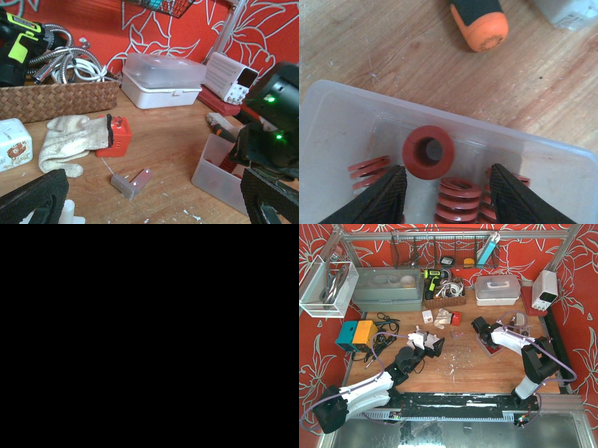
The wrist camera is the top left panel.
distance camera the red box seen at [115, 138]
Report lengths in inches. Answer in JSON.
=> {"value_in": 13.3}
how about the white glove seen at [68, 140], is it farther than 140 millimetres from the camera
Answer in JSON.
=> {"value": true}
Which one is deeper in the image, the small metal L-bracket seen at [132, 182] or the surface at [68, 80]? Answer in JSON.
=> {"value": "surface at [68, 80]"}
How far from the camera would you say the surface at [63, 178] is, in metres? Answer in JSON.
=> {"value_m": 0.092}
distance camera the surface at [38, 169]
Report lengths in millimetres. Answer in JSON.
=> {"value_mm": 295}
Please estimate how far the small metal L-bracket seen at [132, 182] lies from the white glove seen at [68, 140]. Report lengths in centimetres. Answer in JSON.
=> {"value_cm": 13.1}
